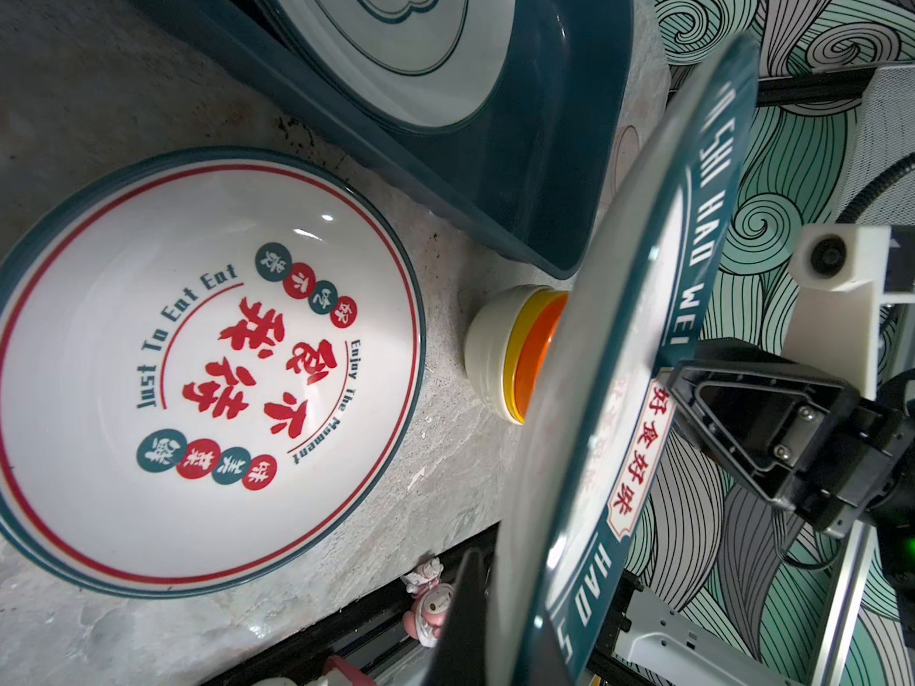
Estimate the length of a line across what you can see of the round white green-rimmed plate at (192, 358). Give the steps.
Real span ≈ 18.6 cm
Edge pixels: (67, 200), (312, 543)
Span in pixels = √((312 − 67)² + (543 − 200)²) = 422 px
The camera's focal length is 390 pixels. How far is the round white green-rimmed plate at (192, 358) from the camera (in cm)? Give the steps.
Depth = focal length × real span ÷ span in pixels = 390 × 18.6 ÷ 422 = 17.2 cm
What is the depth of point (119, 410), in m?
0.161
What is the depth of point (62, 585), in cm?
16.1
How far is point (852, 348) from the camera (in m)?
0.201
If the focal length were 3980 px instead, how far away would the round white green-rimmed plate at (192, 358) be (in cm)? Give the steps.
Depth = focal length × real span ÷ span in pixels = 3980 × 18.6 ÷ 422 = 175.4 cm
